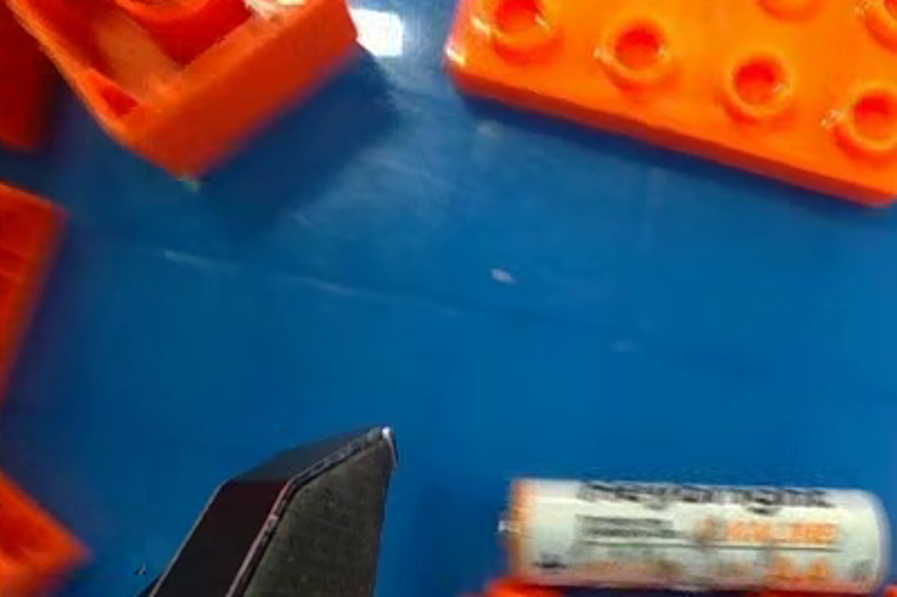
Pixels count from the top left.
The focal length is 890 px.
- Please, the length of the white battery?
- 4.9 cm
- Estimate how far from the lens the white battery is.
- 11.1 cm
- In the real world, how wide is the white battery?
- 1.3 cm
